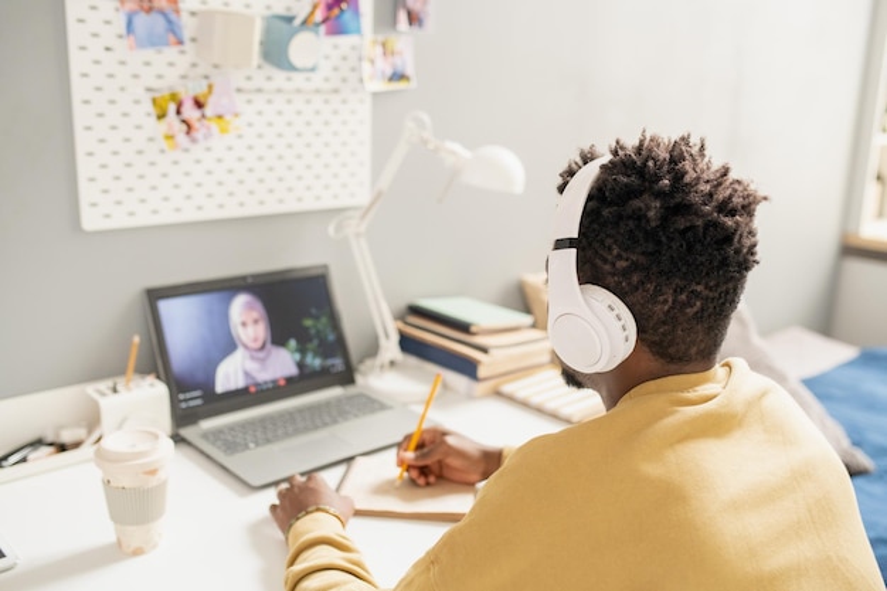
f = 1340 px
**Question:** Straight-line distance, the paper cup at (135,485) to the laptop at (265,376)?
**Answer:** 44.3 centimetres

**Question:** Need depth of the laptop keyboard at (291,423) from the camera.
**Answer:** 194.4 centimetres

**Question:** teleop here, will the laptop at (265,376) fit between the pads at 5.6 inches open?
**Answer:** no

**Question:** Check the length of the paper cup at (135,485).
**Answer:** 15.0 centimetres

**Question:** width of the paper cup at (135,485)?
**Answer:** 7.4 centimetres

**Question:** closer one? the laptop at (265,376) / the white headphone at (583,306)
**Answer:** the white headphone

